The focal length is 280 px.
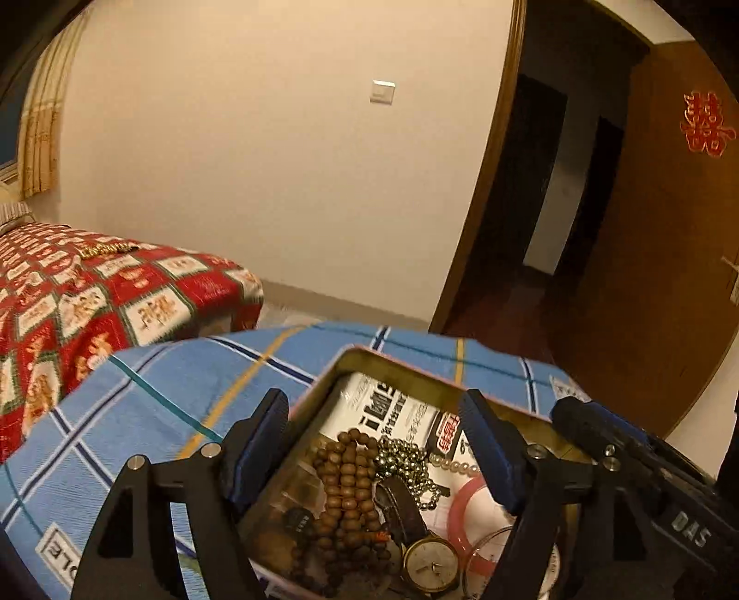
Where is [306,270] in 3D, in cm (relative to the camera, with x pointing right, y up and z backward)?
(-30.0, 21.7, -126.8)

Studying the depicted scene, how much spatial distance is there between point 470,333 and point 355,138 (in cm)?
113.1

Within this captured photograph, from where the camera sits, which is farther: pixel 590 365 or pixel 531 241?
pixel 531 241

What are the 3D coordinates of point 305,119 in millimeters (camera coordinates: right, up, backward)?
(-265, 791, -909)

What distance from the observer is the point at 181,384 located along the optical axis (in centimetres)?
16.6

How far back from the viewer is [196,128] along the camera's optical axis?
0.935 metres

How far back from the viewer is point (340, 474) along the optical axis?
0.133 m

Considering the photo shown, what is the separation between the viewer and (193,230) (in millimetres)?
1223

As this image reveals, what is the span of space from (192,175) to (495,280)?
239.2 centimetres

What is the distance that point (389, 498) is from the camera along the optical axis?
0.129 m

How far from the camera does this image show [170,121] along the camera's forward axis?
2.969 ft

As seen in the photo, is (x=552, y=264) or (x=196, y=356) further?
(x=552, y=264)

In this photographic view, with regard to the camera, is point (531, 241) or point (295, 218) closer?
point (295, 218)

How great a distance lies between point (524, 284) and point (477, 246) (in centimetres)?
60.6

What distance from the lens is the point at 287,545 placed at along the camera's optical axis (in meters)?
0.107

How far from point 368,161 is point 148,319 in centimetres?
98.5

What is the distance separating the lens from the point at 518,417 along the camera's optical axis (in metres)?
0.166

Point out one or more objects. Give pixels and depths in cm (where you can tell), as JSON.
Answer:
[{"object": "tin", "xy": [405, 369], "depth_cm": 18.1}, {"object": "red double-happiness sign", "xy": [705, 125]}, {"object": "door", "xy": [647, 278]}, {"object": "watch", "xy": [431, 564]}]
